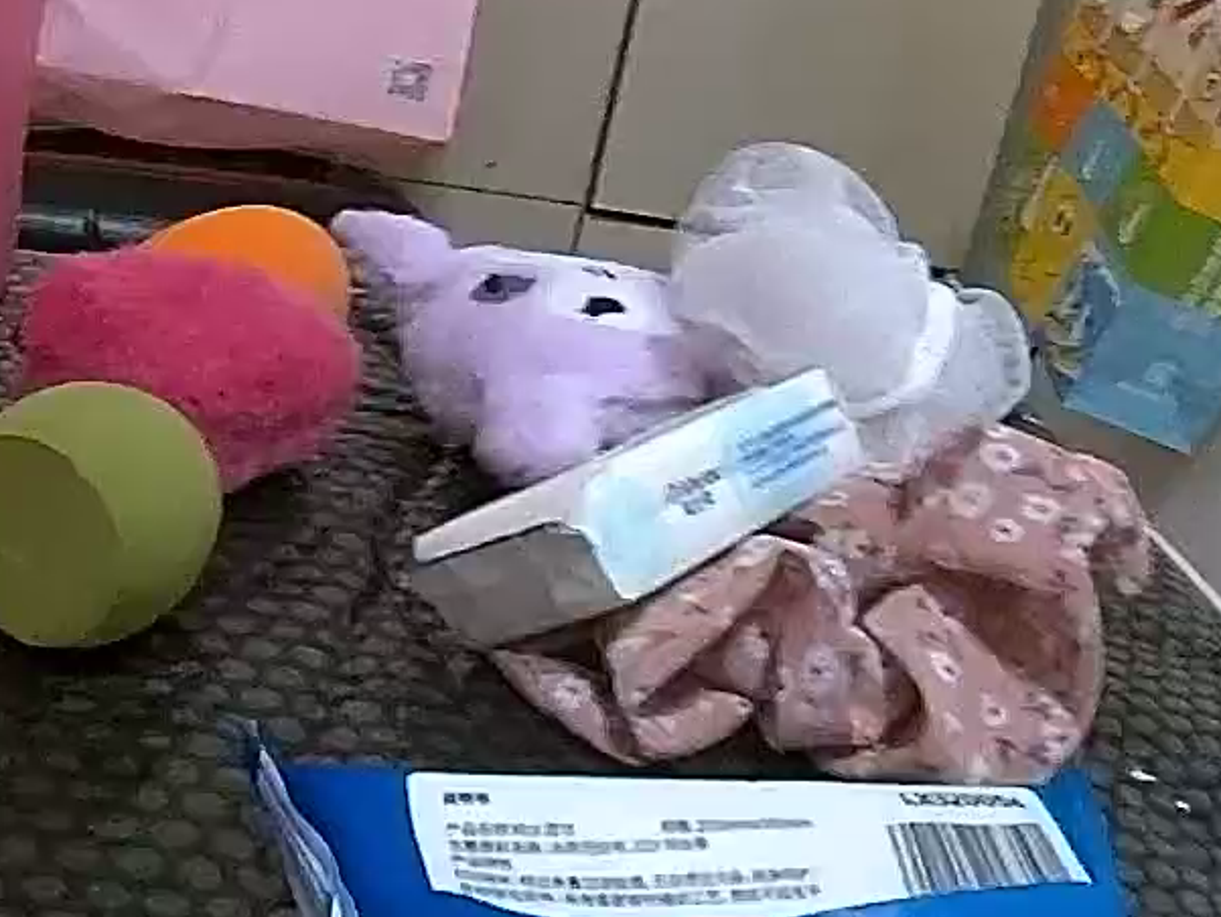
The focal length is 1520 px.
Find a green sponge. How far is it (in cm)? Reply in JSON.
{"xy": [80, 514], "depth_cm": 21.1}
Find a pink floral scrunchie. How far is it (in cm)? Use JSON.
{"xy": [877, 636], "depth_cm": 23.6}
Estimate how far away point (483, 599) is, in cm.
24.6
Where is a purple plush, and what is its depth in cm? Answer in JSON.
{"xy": [532, 351], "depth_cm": 30.1}
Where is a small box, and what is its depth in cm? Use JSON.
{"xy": [654, 494], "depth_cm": 23.6}
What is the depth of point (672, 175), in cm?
114.4
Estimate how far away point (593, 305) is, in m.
0.319
